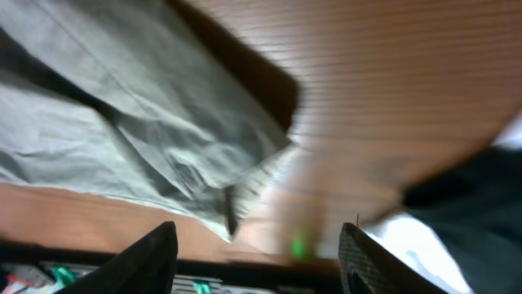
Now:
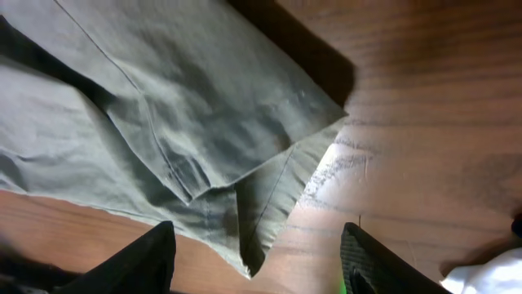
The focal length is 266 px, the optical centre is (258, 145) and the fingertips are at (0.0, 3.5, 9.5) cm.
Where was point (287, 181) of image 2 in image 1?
[257, 172]
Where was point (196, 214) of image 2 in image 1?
[195, 201]
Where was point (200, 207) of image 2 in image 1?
[197, 197]
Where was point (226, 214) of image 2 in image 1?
[217, 200]
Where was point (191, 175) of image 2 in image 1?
[192, 177]
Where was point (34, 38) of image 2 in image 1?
[54, 67]
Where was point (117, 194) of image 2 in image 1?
[116, 183]
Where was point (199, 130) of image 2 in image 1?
[199, 150]
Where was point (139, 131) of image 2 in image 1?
[146, 145]
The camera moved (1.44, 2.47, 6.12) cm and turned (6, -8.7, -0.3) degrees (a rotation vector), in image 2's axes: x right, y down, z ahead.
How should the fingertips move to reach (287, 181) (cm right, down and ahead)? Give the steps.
Match in image 1: (257, 172)
Lens distortion: small
With the camera's turn undone = (257, 172) rotated by (-6, 8.7, 0.3) degrees = (298, 201)
Disparity in y = 201 - 181 = 20 px
Pixels from centre = 201 - 145 = 56 px
Depth = (focal length × move down - pixels from centre × move ahead) / disparity = (266 × 2.47 - 56 × 6.12) / 20 = (657.02 - 342.72) / 20 = 314.3 / 20 = 15.7 cm
Right of the camera = (x - centre x) × depth / focal length = (287 - 258) × 15.7 / 266 = 1.7 cm
Down from the camera = (y - centre y) × depth / focal length = (181 - 145) × 15.7 / 266 = 2.1 cm
Offset = (right, down, depth) - fingertips = (1.7, 2.1, 15.7) - (0.0, 3.5, 9.5) = (1.7, -1.4, 6.2) cm
If I closed now, would that point be between the fingertips? no
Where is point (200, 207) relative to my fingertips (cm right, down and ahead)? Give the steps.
Match in image 1: (197, 197)
Lens distortion: small
With the camera's turn undone = (197, 197) rotated by (-6, 8.7, 0.3) degrees = (237, 225)
Disparity in x = 237 - 200 = 37 px
Pixels from centre = 237 - 258 = -21 px
Depth = (focal length × move right - pixels from centre × move ahead) / disparity = (266 × 1.44 - (-21) × 6.12) / 37 = (383.04 - (-128.52)) / 37 = 511.56 / 37 = 13.8 cm
Right of the camera = (x - centre x) × depth / focal length = (200 - 258) × 13.8 / 266 = -3.0 cm
Down from the camera = (y - centre y) × depth / focal length = (207 - 145) × 13.8 / 266 = 3.2 cm
Offset = (right, down, depth) - fingertips = (-3.0, 3.2, 13.8) - (0.0, 3.5, 9.5) = (-3.0, -0.3, 4.3) cm
If I closed now, would that point be between the fingertips? no
